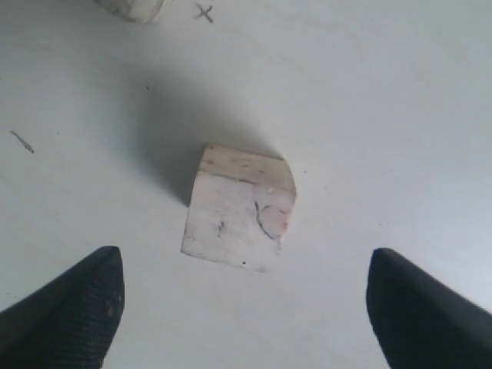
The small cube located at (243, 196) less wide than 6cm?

yes

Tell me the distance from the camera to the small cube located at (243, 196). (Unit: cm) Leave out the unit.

14.9

